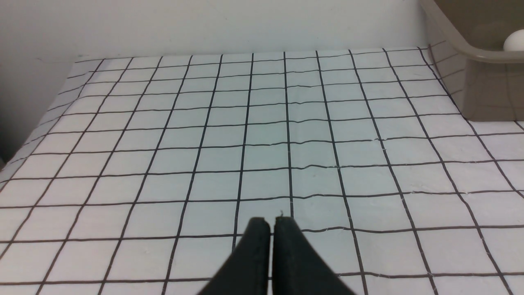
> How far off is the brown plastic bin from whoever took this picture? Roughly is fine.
50 centimeters
